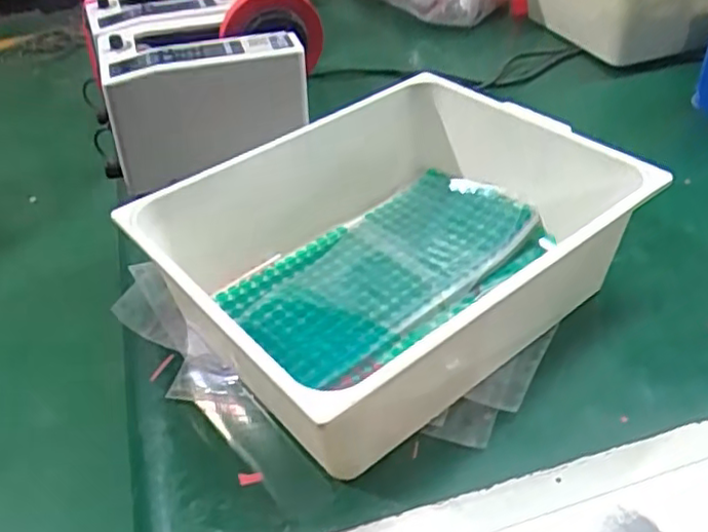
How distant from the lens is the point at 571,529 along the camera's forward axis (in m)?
0.32

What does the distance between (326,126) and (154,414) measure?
0.30 metres

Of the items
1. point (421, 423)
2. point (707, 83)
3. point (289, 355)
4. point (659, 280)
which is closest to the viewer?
point (421, 423)

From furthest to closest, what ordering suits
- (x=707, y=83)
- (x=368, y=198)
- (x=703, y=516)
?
1. (x=707, y=83)
2. (x=368, y=198)
3. (x=703, y=516)

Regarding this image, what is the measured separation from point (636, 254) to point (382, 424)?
0.34m

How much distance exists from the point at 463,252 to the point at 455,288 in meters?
0.05

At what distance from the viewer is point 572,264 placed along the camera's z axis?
20.39 inches

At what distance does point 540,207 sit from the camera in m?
0.68

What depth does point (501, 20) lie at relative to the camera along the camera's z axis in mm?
1169

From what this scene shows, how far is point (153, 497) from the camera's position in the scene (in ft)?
1.63

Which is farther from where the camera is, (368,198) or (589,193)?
(368,198)

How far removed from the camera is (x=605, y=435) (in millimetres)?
503

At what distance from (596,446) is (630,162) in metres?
0.23

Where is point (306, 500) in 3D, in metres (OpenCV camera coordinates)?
(-0.033, 0.164, 0.481)

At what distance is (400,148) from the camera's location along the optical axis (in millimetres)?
710

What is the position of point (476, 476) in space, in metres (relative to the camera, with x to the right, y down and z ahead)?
(0.086, 0.147, 0.482)

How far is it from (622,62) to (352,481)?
2.384 feet

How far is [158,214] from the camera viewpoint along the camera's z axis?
0.58m

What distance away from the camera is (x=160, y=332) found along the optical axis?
0.60m

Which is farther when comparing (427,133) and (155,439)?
(427,133)

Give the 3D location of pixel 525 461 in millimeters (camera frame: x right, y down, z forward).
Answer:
(121, 138, 486)

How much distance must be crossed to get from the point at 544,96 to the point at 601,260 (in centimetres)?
42.8
